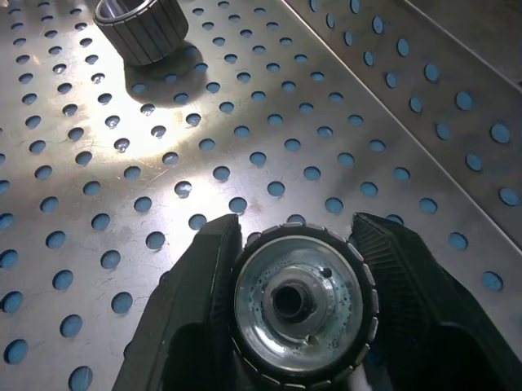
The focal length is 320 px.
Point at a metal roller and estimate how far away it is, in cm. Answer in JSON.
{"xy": [145, 30], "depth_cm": 14.0}
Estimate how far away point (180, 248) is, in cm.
11.1
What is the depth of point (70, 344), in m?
0.096
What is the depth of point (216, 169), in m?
0.127
